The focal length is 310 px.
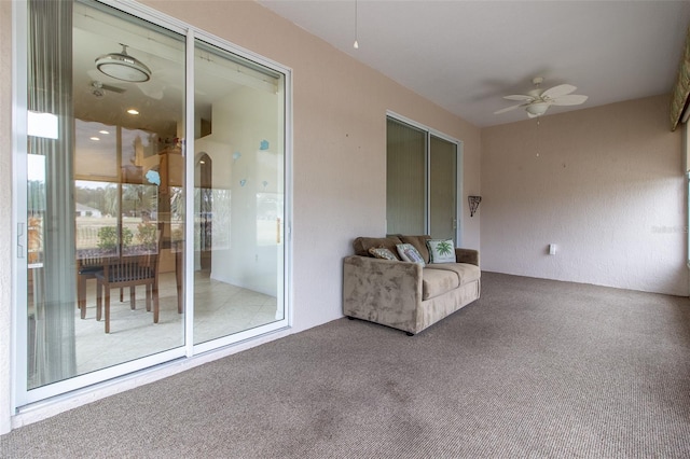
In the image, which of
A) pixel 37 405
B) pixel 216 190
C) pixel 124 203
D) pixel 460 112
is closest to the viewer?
pixel 37 405

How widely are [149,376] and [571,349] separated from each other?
3.31 metres

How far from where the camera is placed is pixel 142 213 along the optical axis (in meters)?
2.29

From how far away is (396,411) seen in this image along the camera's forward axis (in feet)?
5.92

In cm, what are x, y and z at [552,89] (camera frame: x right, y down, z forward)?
(231, -156, 348)

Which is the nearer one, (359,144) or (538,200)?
(359,144)

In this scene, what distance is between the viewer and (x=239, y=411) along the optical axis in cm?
180

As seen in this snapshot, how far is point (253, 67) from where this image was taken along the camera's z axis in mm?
2861

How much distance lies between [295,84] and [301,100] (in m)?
0.15

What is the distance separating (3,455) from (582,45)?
214 inches

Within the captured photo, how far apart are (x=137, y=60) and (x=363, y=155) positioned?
7.70 ft

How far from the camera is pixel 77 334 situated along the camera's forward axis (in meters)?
2.04

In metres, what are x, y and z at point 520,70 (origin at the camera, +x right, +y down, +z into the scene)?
(2.19, -1.98, 3.90)

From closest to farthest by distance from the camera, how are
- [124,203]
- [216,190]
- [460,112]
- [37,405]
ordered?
[37,405], [124,203], [216,190], [460,112]

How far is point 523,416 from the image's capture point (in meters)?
1.76

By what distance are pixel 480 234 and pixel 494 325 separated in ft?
11.7

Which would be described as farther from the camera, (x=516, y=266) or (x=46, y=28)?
(x=516, y=266)

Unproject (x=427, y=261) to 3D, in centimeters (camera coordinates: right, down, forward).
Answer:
(109, 42, 413)

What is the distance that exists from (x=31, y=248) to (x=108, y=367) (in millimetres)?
873

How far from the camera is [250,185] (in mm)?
3393

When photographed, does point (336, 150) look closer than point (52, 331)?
No

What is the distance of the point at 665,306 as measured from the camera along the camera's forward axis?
12.9 feet

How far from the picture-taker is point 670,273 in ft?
15.0
